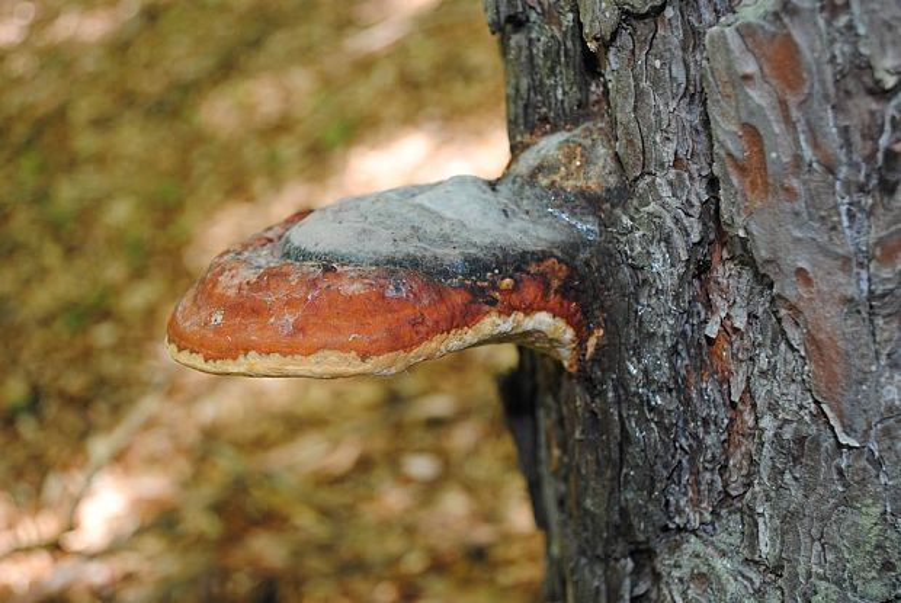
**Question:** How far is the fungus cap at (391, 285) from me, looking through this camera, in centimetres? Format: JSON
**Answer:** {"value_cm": 37.1}

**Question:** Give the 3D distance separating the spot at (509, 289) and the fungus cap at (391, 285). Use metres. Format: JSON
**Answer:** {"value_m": 0.039}

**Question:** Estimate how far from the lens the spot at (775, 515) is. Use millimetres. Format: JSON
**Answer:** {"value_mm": 402}

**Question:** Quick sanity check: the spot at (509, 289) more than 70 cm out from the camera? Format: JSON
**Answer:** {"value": false}

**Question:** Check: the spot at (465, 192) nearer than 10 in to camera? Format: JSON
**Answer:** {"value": false}

